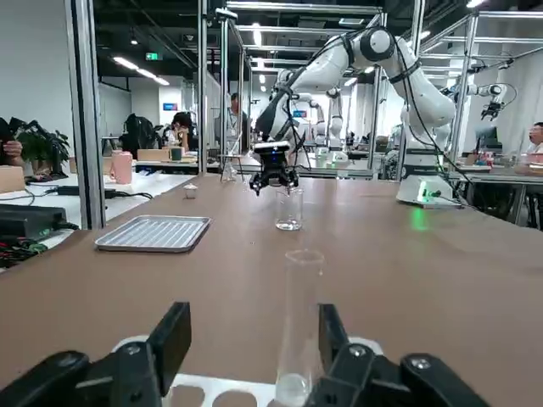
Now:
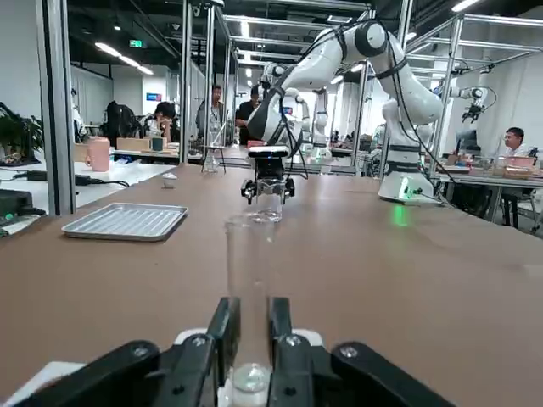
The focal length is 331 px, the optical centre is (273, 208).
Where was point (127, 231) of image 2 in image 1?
[155, 243]
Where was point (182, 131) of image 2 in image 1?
[200, 141]
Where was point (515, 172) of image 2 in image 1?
[539, 169]
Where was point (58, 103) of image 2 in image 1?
[88, 123]
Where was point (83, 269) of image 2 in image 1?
[117, 281]
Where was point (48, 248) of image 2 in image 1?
[84, 261]
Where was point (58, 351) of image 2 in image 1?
hidden
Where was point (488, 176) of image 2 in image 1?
[510, 175]
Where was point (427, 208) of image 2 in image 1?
[446, 210]
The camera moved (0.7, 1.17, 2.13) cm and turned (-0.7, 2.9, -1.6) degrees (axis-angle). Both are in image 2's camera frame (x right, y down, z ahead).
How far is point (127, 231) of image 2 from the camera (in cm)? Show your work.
Match in image 1: (155, 243)
Lens distortion: small
Corrected for the turn = (155, 243) rotated by (0.7, -2.9, 1.6) degrees = (135, 236)
Parallax in x = 135 - 127 = 8 px, too small to triangulate
Depth by eye ≈ 65.0 cm
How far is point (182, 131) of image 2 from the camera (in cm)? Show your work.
Match in image 1: (200, 141)
Lens distortion: small
Corrected for the turn = (200, 141) rotated by (0.7, -2.9, 1.6) degrees = (184, 134)
Parallax in y = 134 - 131 = 3 px, too small to triangulate
Depth by eye ≈ 191.1 cm
